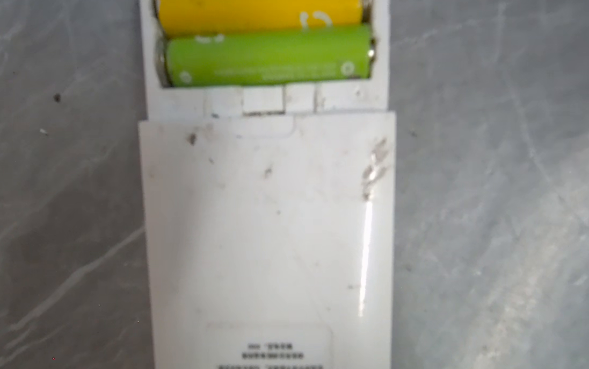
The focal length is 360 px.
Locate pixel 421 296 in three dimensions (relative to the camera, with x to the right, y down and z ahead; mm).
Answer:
(32, 27, 91)

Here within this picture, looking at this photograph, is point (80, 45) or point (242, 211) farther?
point (80, 45)

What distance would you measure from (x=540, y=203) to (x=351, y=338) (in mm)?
54

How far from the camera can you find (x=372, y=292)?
0.08 metres

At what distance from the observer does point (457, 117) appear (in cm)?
9.0

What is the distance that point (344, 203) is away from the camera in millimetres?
77

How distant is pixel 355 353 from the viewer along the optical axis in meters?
0.08

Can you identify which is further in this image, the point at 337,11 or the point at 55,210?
the point at 55,210

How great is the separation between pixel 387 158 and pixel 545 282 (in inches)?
1.97

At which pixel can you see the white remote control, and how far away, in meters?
(269, 261), 0.077 meters

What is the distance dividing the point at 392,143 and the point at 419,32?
3.0cm

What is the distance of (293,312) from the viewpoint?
7.7 centimetres

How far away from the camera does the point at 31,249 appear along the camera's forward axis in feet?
0.34

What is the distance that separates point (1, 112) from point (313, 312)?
10.5 cm

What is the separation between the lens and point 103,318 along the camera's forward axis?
0.10 m

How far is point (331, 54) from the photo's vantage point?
0.263 ft

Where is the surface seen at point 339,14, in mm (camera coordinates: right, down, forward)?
(9, -33, 83)
